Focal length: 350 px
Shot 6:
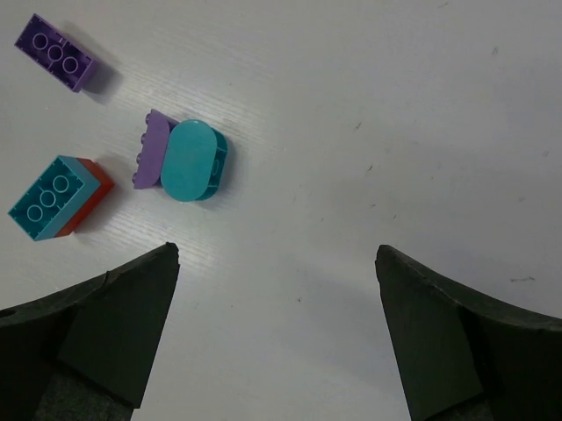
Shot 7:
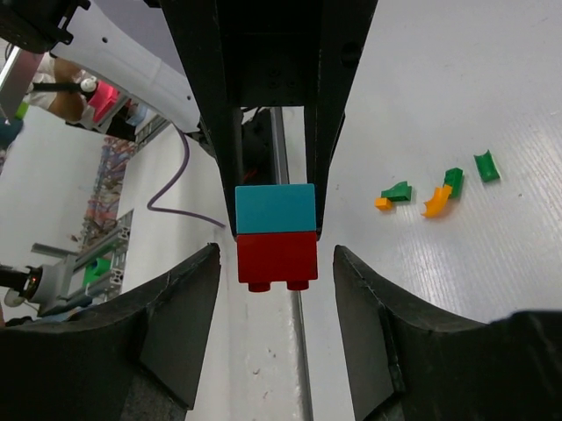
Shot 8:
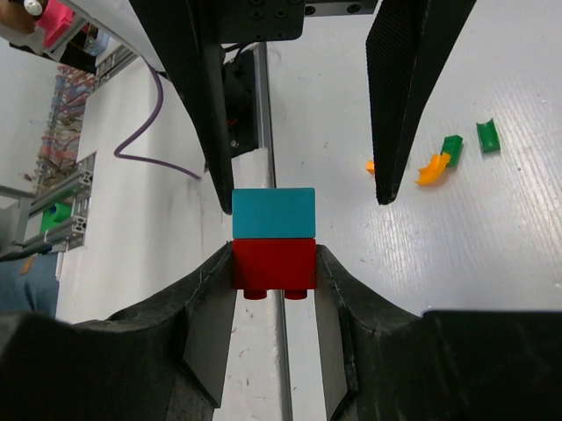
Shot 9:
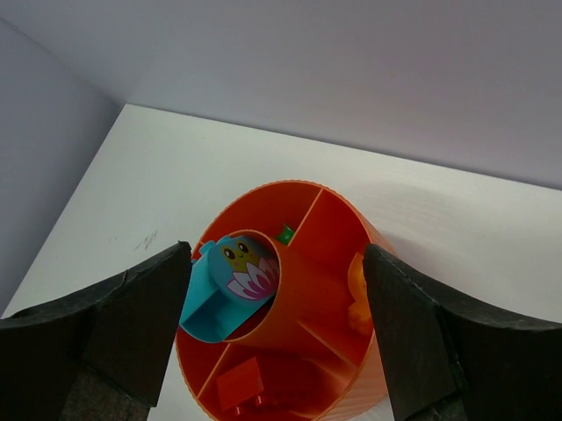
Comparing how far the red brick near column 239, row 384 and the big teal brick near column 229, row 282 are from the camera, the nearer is the big teal brick.
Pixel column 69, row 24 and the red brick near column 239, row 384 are 41.3 cm apart.
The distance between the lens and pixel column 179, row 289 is 13.7 cm.
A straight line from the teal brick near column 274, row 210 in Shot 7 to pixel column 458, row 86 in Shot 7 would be 39.5 cm long.
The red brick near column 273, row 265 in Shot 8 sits 12.9 cm from the camera.
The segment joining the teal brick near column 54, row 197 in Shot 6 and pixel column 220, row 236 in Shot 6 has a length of 12.9 cm.
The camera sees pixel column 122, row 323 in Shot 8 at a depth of 6.6 cm.
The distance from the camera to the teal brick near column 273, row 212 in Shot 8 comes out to 13.0 cm.
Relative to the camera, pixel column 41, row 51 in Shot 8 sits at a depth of 137.6 cm.
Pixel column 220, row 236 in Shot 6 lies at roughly 29.5 cm from the camera.
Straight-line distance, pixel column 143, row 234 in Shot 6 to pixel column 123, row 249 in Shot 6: 2.4 cm.
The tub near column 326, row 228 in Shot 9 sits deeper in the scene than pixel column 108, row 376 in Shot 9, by 13.4 cm.
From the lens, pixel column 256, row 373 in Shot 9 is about 18.8 cm away.
